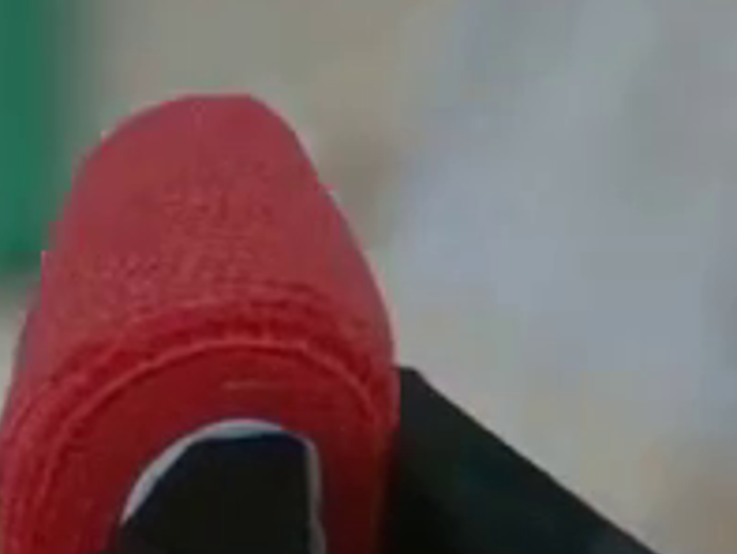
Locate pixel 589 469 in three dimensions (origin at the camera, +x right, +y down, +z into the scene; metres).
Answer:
(0.055, 0.049, 0.319)

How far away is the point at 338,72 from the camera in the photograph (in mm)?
343

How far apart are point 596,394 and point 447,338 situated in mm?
41

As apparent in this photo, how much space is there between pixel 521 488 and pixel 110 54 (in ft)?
0.898

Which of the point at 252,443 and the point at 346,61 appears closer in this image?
the point at 252,443

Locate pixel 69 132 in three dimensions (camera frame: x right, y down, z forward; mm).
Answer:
(-82, -39, 322)

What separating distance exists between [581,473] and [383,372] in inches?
9.23

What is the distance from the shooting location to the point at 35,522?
0.088 metres

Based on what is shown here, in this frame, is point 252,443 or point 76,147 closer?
point 252,443

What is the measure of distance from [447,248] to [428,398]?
0.762ft

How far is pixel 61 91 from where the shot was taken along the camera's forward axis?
30.8 centimetres

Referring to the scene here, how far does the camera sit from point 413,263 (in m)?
0.329

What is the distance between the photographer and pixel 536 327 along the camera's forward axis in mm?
329

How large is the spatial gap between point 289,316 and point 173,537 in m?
0.021

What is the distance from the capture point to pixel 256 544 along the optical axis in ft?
0.237

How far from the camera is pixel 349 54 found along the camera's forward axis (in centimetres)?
34.6

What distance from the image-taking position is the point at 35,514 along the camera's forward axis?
88mm

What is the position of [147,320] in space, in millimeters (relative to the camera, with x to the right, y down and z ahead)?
(-16, 3, 88)

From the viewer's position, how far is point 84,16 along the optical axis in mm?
335

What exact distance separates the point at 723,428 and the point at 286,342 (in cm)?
26.2
